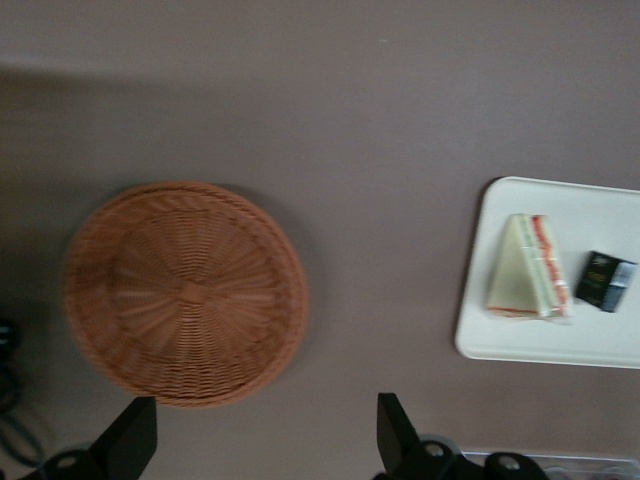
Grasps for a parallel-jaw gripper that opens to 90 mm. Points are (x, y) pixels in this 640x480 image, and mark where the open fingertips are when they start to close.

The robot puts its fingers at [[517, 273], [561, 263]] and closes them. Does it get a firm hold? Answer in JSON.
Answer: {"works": true}

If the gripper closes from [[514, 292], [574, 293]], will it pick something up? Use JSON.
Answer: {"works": true}

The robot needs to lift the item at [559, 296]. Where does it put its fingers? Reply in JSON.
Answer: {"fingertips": [[518, 277], [567, 273]]}

